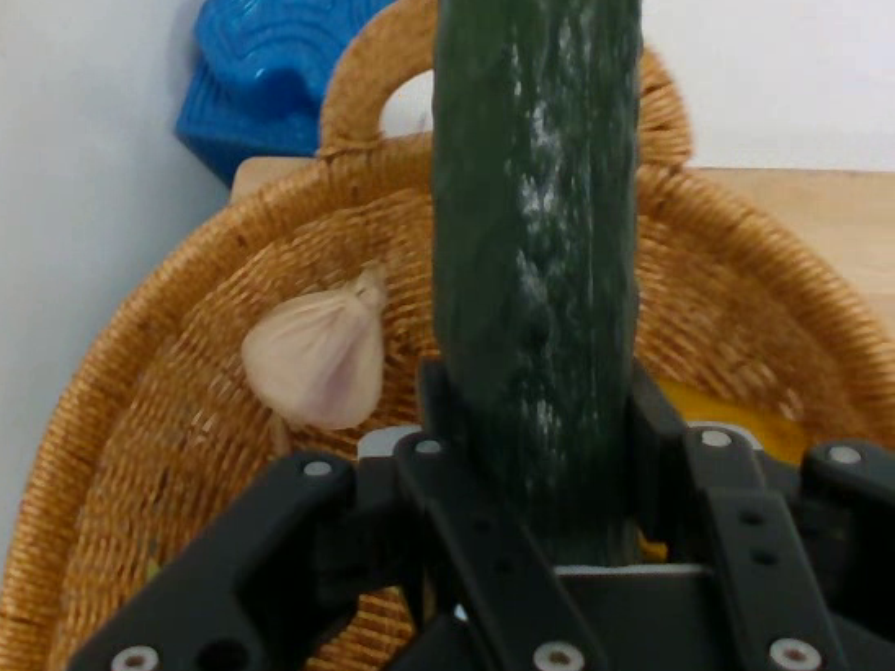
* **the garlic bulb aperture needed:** 0.048 m
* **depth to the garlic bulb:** 0.320 m
